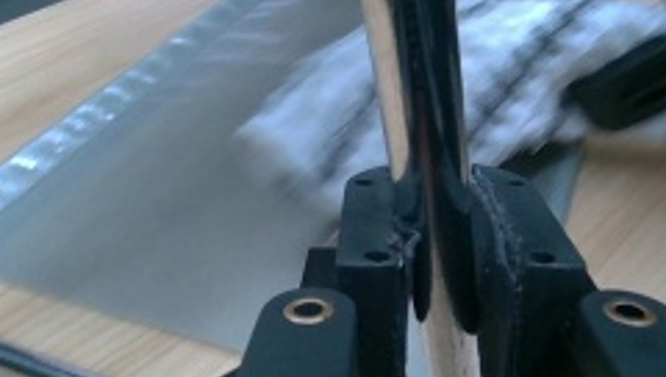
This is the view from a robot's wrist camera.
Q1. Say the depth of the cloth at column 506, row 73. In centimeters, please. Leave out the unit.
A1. 20.1

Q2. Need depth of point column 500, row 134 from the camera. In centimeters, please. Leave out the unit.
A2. 20.7

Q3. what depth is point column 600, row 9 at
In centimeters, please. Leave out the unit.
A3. 19.7

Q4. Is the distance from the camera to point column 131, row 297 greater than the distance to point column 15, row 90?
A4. No.

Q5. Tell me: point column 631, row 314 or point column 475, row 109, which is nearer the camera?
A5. point column 631, row 314

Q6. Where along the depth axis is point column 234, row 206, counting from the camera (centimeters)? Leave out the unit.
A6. 26.7

